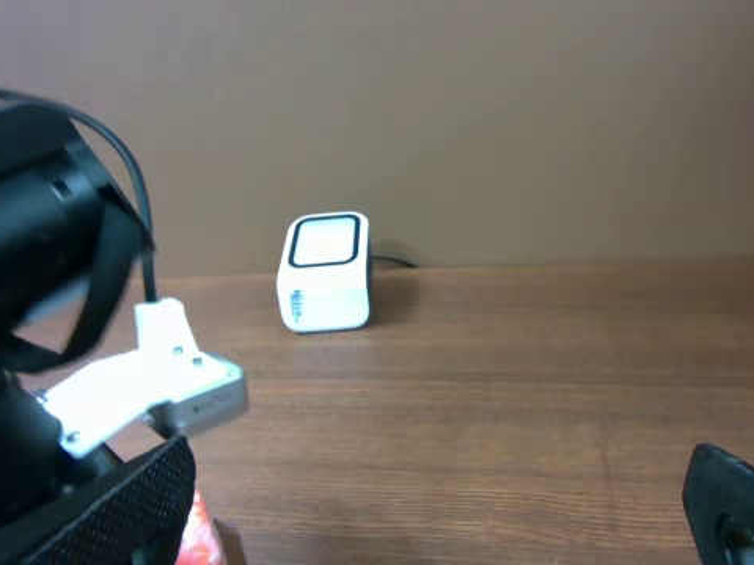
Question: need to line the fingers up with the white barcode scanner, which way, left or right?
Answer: left

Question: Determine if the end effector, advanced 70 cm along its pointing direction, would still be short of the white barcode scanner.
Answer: no

